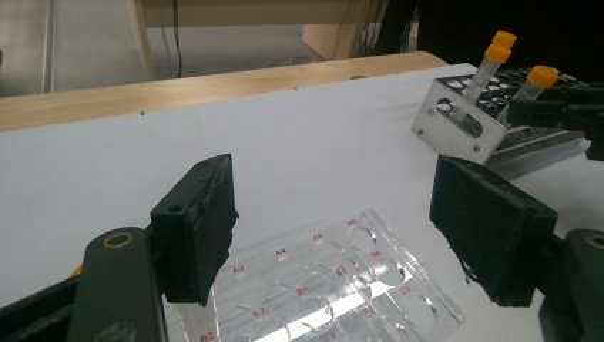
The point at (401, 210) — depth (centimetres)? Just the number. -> 29.9
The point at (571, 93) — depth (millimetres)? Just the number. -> 290
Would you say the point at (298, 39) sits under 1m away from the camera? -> No
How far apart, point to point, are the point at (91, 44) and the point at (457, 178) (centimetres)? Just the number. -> 232.0
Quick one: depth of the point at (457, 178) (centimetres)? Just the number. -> 9.3
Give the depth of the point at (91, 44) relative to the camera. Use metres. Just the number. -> 1.848
